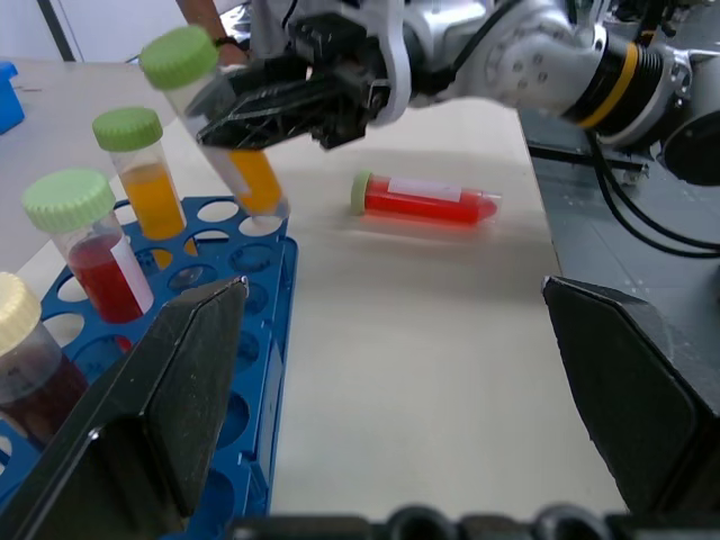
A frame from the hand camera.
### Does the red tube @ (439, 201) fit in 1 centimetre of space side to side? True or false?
false

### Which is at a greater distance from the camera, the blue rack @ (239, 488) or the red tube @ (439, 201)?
That would be the red tube.

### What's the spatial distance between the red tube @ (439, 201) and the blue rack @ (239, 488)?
That's roughly 24.2 centimetres.

